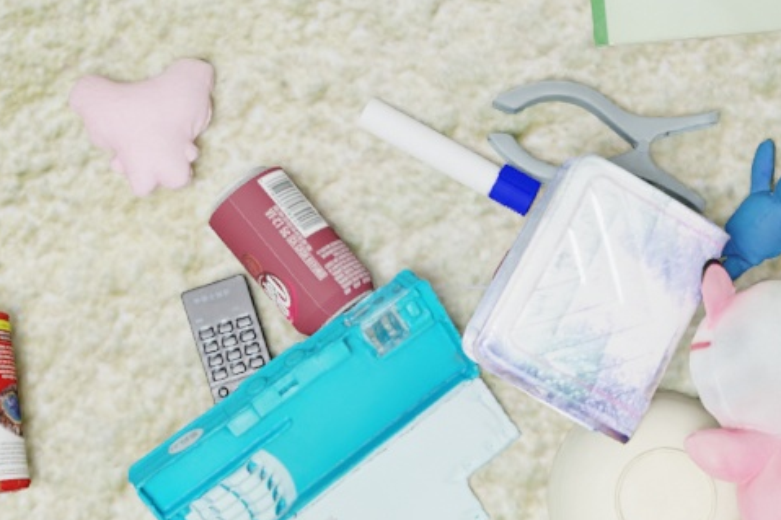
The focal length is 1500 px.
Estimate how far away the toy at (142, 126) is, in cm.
102.5
